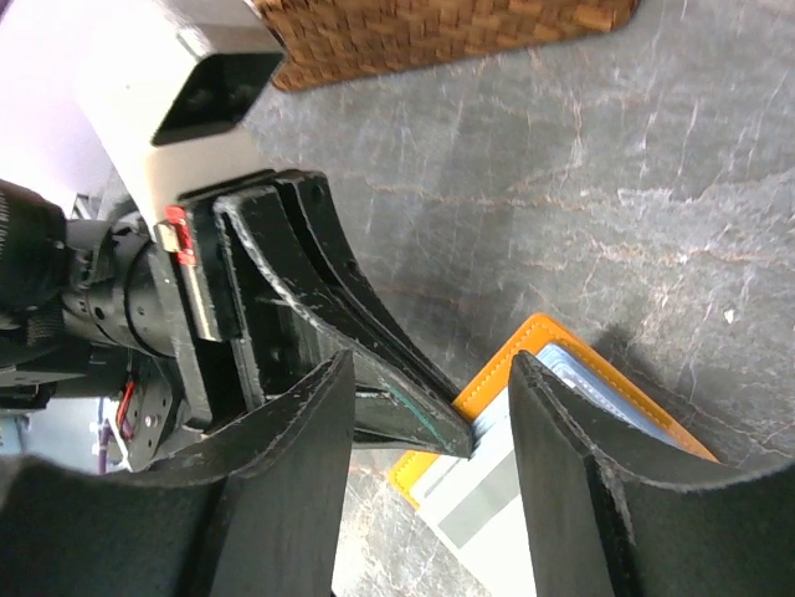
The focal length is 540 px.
* **forward gap from the jaw tips along the approach axis to the woven tray at <349, 37>:** 183 mm
* **sideways offset of the woven tray at <349, 37> from fingertips:** Left 41 mm
